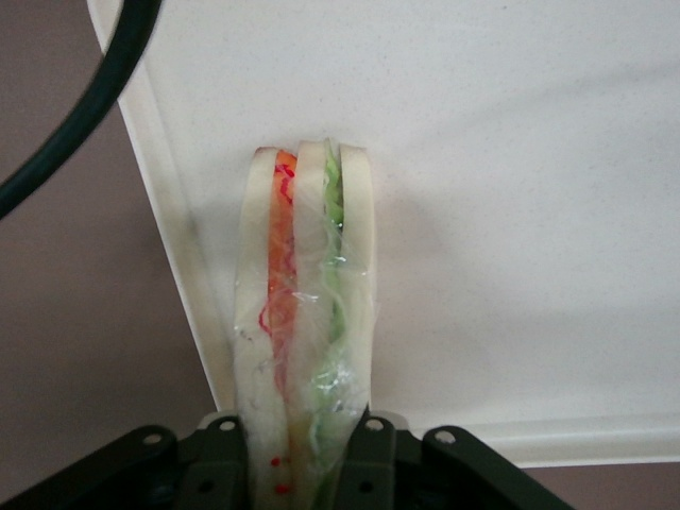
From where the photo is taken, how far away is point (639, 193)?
0.168 meters

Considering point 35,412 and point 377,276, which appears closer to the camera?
point 377,276

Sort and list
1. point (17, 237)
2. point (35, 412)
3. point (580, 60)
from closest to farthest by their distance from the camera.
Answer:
1. point (580, 60)
2. point (17, 237)
3. point (35, 412)

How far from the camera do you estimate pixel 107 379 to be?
0.775 feet

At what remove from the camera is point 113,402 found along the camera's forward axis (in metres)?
0.241

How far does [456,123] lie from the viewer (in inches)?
6.61

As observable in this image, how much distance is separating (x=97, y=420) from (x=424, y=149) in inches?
9.59

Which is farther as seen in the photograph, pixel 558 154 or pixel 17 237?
pixel 17 237

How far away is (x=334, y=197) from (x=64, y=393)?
8.75 inches

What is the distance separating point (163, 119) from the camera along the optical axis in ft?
0.587

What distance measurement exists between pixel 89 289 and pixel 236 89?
0.133 m

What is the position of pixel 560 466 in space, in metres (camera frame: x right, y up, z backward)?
(0.114, -0.109, -0.215)

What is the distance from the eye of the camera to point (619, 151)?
0.537 feet

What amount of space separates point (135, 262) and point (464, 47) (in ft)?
0.595

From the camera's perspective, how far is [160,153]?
0.183 metres

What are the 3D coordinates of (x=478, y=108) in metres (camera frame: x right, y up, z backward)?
(0.055, 0.061, -0.165)

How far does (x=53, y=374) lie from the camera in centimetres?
24.0

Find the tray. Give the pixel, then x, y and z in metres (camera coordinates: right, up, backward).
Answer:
(510,213), at (0.072, 0.020, -0.177)

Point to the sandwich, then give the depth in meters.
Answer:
(303, 320), 0.111 meters
